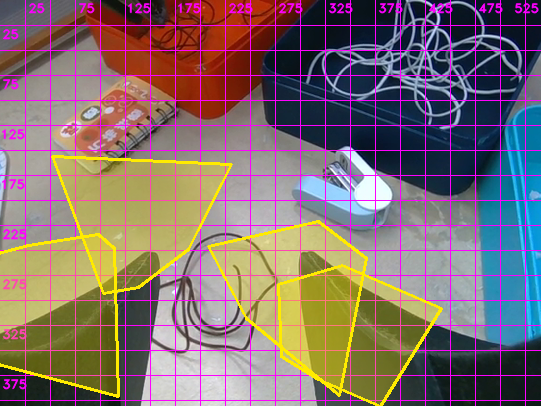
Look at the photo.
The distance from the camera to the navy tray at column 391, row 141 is 308 mm.
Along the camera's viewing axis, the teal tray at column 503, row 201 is 272 mm out.
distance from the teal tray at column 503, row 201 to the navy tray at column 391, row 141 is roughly 83 mm
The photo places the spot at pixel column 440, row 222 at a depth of 309 mm.
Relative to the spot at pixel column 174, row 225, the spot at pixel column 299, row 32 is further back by 52 mm.
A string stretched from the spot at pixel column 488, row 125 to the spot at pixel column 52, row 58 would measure 463 mm.
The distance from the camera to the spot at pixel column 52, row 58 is 466 mm.
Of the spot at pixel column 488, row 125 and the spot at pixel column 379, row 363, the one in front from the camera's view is the spot at pixel column 379, row 363.
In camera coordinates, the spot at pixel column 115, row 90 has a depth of 409 mm.
